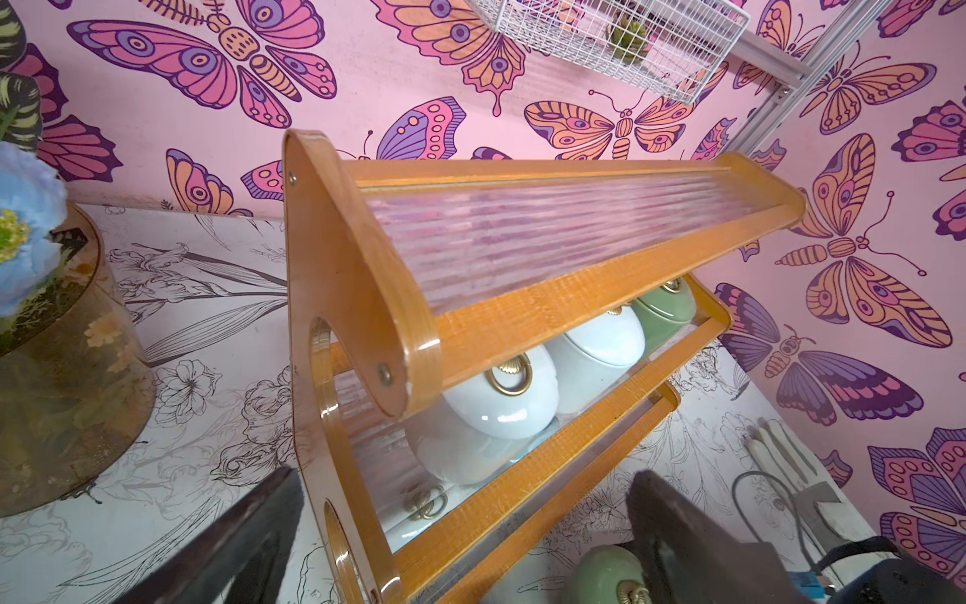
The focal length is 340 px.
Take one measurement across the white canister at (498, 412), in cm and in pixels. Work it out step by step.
Real size ≈ 9.2 cm
Edges: (423, 465), (555, 372)
Size in the image = √((555 − 423)² + (465 − 372)²) = 161 px
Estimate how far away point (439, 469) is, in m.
0.197
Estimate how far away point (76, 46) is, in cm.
33.3
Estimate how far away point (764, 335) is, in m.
0.685
